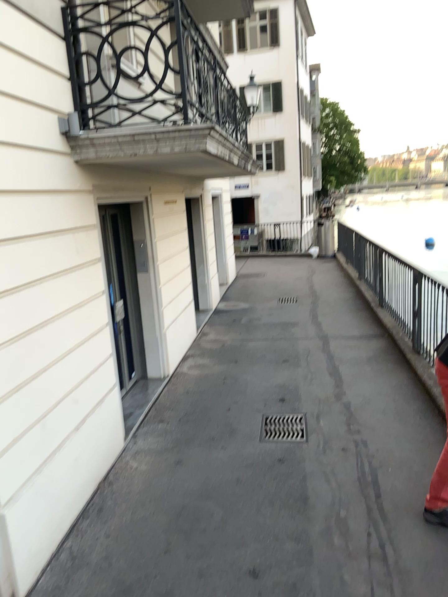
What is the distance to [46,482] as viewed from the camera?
3064mm

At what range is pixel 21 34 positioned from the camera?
3.02 metres

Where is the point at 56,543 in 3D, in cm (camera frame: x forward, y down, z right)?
(312, 155, -106)

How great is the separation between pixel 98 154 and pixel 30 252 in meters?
1.04

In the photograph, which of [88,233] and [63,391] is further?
[88,233]

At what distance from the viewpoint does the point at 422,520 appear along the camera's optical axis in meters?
3.14

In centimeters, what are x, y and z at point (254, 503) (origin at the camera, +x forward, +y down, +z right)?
(345, 144, 20)

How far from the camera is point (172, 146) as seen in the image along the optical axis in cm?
369

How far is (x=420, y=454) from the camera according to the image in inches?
155

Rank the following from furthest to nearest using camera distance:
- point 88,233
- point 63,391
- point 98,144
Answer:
1. point 88,233
2. point 98,144
3. point 63,391

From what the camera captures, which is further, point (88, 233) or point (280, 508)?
point (88, 233)

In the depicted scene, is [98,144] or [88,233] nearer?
[98,144]

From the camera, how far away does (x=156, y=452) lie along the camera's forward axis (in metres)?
4.23

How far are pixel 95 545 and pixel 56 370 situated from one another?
3.70 feet

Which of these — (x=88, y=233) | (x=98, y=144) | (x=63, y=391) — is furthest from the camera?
(x=88, y=233)

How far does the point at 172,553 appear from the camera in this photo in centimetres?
302

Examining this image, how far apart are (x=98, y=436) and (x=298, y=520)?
65.1 inches

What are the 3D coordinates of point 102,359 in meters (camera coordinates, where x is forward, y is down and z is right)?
(4.08, 0.51, -1.00)

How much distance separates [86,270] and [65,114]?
3.76ft

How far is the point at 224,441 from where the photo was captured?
437cm

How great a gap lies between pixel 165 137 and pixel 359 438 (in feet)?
9.56

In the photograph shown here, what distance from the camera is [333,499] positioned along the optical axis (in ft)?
11.3

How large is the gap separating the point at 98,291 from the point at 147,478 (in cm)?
153
